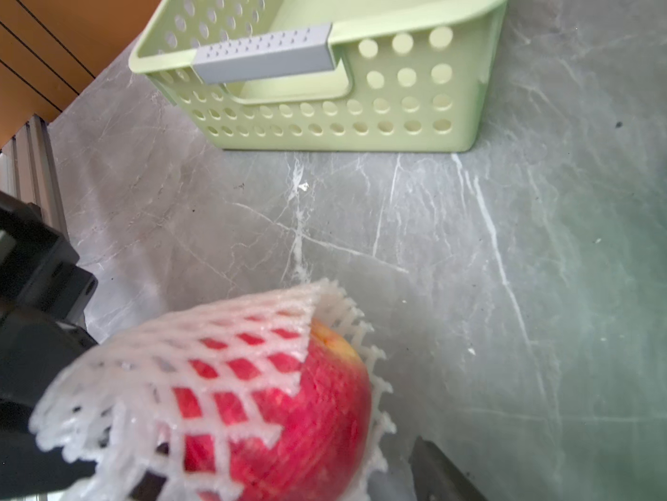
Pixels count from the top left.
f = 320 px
How far should you strafe to line up with the half-bared apple @ (308,424) in inches? Reply in plain English.

Something like 0.1 inches to the right.

